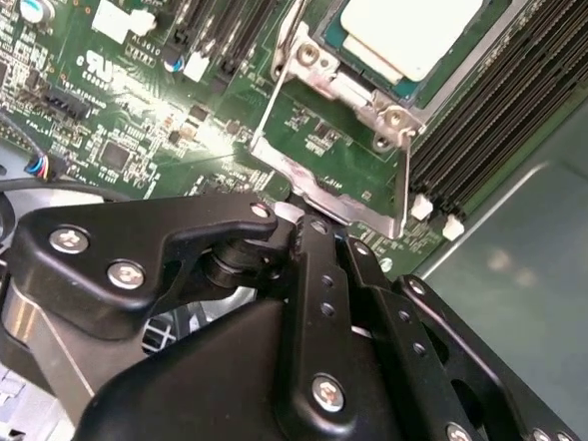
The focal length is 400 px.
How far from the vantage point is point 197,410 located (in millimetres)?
56

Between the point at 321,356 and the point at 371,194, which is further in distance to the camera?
the point at 371,194

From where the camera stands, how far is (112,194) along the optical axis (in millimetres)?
183

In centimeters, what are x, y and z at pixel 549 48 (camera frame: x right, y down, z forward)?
(10.4, -7.0, 16.2)

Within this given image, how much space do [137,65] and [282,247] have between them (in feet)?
0.35

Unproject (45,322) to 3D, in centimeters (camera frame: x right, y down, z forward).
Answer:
(-4.1, 1.7, 6.4)

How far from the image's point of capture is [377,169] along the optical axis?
190mm

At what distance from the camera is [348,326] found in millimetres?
81

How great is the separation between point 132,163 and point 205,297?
10.7 centimetres

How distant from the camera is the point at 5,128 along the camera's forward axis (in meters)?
0.17

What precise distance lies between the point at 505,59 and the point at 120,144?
0.17m

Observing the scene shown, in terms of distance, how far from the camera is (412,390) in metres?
0.07

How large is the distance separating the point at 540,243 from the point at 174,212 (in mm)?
147

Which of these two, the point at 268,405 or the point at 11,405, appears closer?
the point at 268,405

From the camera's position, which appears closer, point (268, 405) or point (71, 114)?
point (268, 405)

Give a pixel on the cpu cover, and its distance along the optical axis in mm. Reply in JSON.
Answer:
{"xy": [354, 86], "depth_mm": 165}

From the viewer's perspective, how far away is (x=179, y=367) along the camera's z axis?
6.1cm

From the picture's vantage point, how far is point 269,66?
0.17 metres
